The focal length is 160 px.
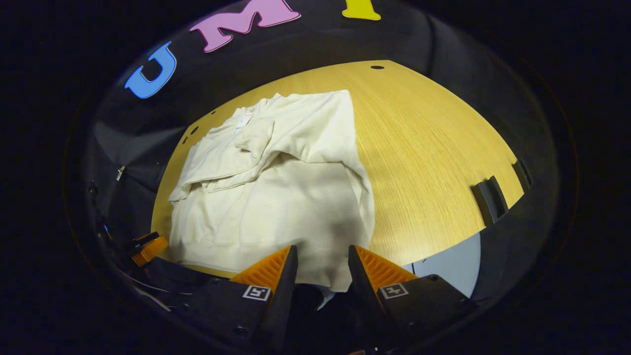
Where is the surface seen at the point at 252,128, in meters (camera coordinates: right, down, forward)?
(-0.141, -0.133, 0.313)

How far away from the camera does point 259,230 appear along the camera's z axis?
20.4 cm

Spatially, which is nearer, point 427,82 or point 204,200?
point 204,200

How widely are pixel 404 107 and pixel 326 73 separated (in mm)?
373

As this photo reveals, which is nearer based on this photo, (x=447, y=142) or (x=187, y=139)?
(x=447, y=142)

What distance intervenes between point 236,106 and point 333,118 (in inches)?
18.68

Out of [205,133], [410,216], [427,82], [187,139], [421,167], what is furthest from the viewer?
[187,139]

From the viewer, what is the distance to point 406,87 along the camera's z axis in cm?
31.4

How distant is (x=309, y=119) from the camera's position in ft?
0.831

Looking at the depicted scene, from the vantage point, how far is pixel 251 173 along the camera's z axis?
264 mm

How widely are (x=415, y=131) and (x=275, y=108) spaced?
1.144ft

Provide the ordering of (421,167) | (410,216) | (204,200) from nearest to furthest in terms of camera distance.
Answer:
(410,216), (421,167), (204,200)

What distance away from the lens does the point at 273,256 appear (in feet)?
0.398

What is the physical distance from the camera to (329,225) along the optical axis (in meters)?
0.186

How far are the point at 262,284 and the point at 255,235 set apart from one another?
0.440 feet

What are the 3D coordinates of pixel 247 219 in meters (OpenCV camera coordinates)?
(-0.103, 0.065, 0.215)

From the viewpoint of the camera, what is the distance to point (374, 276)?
8.5 cm

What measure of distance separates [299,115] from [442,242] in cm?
37.6

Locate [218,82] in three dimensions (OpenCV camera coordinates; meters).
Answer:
(-0.425, -0.488, 0.449)

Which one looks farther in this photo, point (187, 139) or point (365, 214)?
point (187, 139)

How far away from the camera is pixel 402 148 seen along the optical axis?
225 millimetres

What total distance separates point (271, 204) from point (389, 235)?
0.166 meters

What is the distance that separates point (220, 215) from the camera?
25.0 cm
